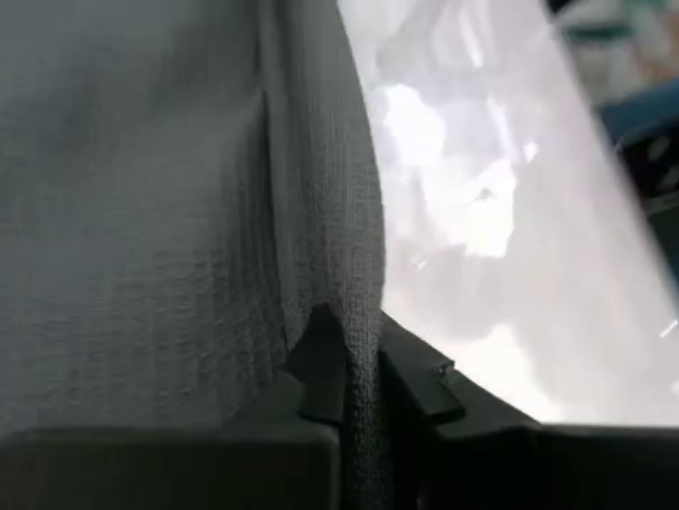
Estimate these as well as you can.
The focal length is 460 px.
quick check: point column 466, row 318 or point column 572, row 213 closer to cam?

point column 466, row 318

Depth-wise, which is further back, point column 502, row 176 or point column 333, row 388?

point column 502, row 176

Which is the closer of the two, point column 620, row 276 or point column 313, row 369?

point column 313, row 369

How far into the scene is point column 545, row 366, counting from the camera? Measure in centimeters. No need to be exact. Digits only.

19

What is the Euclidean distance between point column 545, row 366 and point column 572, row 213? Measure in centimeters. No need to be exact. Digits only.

9

